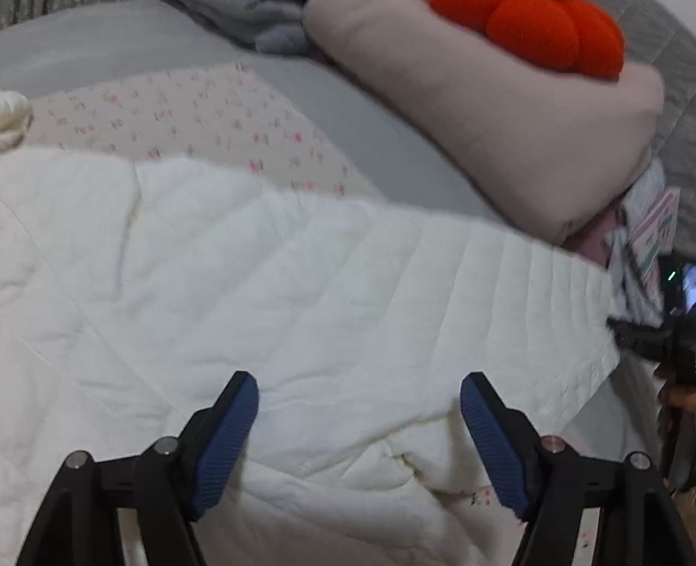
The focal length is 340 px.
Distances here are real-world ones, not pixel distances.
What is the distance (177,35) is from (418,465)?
0.722m

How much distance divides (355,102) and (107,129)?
1.019ft

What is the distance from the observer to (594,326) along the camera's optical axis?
0.804 ft

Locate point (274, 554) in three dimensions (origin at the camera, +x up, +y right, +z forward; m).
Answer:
(-0.097, -0.027, 0.090)

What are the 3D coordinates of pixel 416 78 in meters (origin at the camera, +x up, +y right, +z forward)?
(0.266, 0.087, 0.374)

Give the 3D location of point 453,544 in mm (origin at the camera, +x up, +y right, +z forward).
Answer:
(-113, 46, 109)

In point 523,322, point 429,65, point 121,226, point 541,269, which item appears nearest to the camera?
point 121,226

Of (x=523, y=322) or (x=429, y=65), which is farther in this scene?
(x=429, y=65)

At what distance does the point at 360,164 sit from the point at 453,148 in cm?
14.7

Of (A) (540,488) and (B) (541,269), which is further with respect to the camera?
(B) (541,269)

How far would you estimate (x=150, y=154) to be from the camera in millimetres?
208

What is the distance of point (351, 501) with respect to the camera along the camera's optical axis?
0.110 metres

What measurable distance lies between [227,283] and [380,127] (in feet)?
1.024

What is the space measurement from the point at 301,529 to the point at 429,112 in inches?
17.04

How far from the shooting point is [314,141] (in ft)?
0.975

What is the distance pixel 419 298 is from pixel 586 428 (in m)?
0.172

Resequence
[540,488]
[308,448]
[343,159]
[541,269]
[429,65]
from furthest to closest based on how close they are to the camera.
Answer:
[429,65] > [343,159] > [541,269] > [308,448] > [540,488]

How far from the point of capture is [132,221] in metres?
0.143

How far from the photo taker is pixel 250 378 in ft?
0.366

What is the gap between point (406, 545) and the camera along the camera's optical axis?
0.105m

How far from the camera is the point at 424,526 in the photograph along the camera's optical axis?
111mm

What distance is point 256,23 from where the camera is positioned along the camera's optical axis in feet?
1.427

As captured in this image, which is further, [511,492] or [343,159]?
[343,159]
